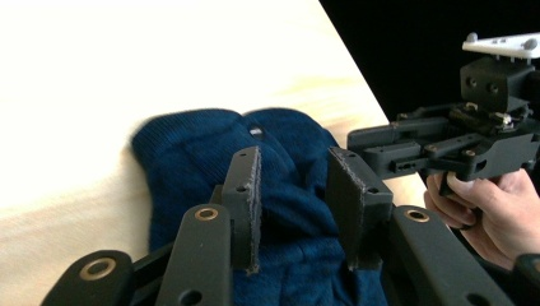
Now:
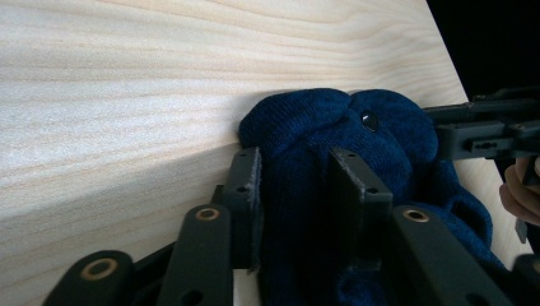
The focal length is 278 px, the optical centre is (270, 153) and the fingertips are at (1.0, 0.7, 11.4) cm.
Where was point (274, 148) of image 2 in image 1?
[153, 154]
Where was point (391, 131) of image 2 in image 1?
[278, 141]
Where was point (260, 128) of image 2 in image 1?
[143, 140]
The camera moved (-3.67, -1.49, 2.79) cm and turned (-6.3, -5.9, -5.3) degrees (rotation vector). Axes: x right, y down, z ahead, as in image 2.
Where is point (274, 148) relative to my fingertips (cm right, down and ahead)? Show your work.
In image 1: (153, 154)
Lens distortion: small
With the camera's turn undone = (153, 154) rotated by (6.3, 5.9, 5.3) degrees = (186, 115)
Parallax in x = 186 - 274 = -88 px
Pixels from centre = 186 - 270 = -84 px
Depth = (focal length * move right - pixels from centre * move ahead) / parallax = (278 * (-3.67) - (-84) * 2.79) / (-88) = (-1020.26 - (-234.36)) / (-88) = -785.9 / (-88) = 8.9 cm
Right of the camera = (x - centre x) * depth / focal length = (274 - 270) * 8.9 / 278 = 0.1 cm
Down from the camera = (y - centre y) * depth / focal length = (148 - 153) * 8.9 / 278 = -0.2 cm
Offset = (right, down, depth) - fingertips = (0.1, -0.2, 8.9) - (1.0, 0.7, 11.4) = (-0.9, -0.9, -2.5) cm
Between the fingers? maybe
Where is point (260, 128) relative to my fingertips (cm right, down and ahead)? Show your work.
In image 1: (143, 140)
Lens distortion: small
With the camera's turn undone = (143, 140) rotated by (6.3, 5.9, 5.3) degrees = (178, 100)
Parallax in x = 178 - 260 = -82 px
Pixels from centre = 178 - 270 = -92 px
Depth = (focal length * move right - pixels from centre * move ahead) / parallax = (278 * (-3.67) - (-92) * 2.79) / (-82) = (-1020.26 - (-256.68)) / (-82) = -763.58 / (-82) = 9.3 cm
Right of the camera = (x - centre x) * depth / focal length = (260 - 270) * 9.3 / 278 = -0.3 cm
Down from the camera = (y - centre y) * depth / focal length = (128 - 153) * 9.3 / 278 = -0.8 cm
Offset = (right, down, depth) - fingertips = (-0.3, -0.8, 9.3) - (1.0, 0.7, 11.4) = (-1.3, -1.5, -2.1) cm
Between the fingers? no
